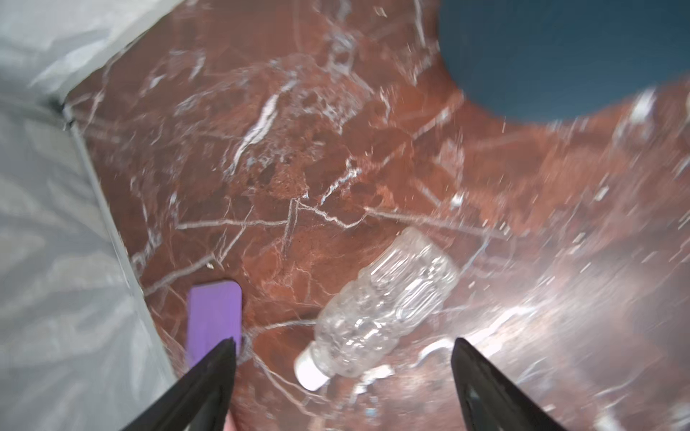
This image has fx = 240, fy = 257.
Query: distance left right from fingers to the purple scoop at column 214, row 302? Use cm. Round it.
Result: left by 14
Query: gap between jaw tips and the bottle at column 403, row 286? Use cm. Round it.
Result: 10
Query: What is the depth gap between the gripper fingertips and the purple scoop, along the approach direction only? Use cm. Round it.
Result: 13
